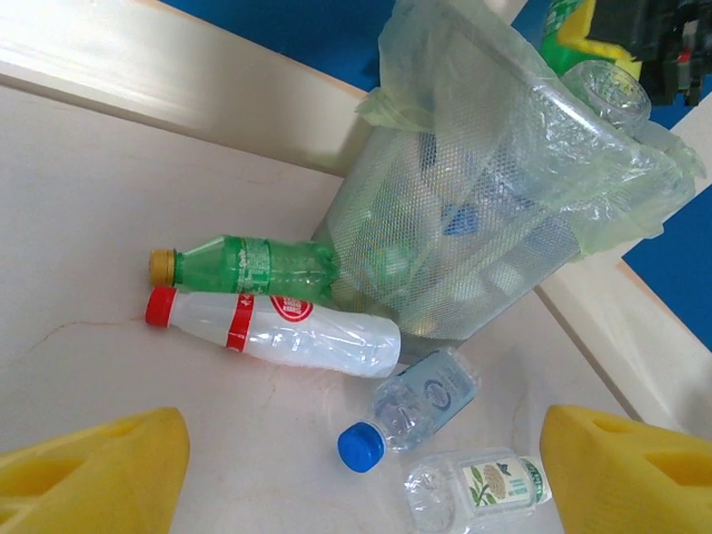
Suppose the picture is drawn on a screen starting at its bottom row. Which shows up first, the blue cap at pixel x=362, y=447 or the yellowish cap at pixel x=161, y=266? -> The blue cap.
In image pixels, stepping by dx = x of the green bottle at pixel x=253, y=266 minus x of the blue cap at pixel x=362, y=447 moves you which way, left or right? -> Left.
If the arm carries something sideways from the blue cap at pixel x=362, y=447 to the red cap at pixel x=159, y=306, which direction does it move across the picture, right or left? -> Left.
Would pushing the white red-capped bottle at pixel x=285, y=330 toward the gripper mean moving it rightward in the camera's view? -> Yes.
